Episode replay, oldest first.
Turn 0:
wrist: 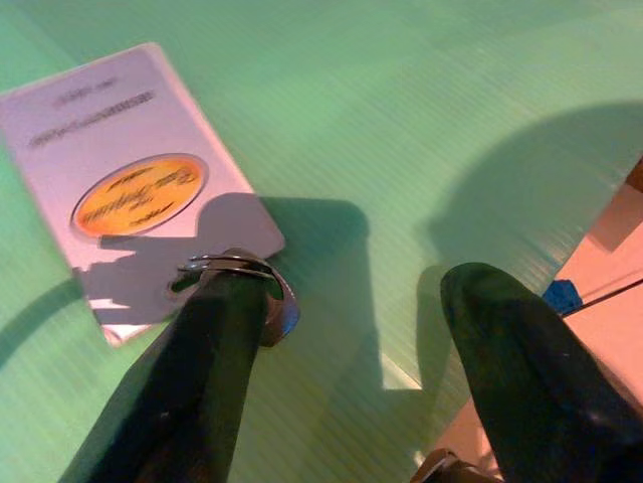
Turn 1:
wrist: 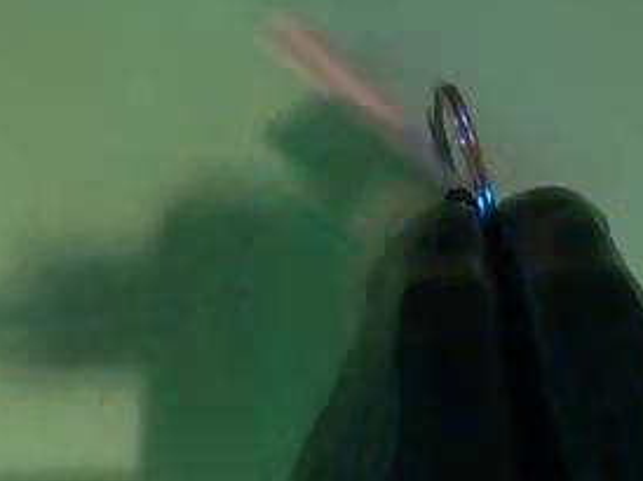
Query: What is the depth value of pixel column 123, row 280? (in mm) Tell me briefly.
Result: Maybe 167 millimeters.
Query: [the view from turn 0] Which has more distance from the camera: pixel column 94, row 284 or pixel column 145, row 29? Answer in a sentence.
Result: It's pixel column 145, row 29.
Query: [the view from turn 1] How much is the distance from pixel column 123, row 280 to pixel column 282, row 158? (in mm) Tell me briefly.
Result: About 35 millimeters, straight-line.
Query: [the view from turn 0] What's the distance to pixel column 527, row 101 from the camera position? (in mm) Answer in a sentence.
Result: The depth is 157 millimeters.
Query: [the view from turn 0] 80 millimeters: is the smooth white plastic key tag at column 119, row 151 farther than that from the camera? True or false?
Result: True
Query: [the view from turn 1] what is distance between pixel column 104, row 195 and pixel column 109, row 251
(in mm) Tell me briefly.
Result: Best guess: 11 millimeters.
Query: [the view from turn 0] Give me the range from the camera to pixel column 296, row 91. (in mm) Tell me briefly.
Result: Roughly 149 millimeters.
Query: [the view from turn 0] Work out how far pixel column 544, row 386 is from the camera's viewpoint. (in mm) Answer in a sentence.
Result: It's about 64 millimeters away.
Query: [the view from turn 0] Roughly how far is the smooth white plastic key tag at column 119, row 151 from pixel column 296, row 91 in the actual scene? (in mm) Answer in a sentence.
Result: That's roughly 64 millimeters.
